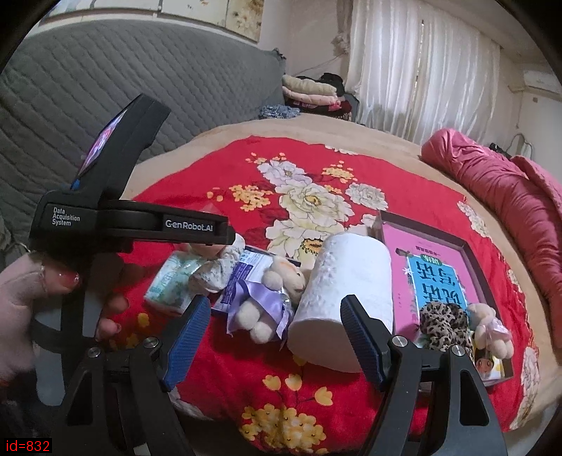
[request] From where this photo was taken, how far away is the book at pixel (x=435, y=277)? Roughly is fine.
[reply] 28 cm
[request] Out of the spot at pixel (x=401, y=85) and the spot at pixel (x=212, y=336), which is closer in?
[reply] the spot at pixel (x=212, y=336)
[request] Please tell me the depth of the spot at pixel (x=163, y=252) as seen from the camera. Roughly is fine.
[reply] 28 cm
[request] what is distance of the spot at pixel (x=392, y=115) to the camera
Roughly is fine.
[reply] 216 cm
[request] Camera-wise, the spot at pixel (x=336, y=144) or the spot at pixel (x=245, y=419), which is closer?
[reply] the spot at pixel (x=245, y=419)
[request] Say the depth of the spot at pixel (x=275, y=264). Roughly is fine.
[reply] 23 cm
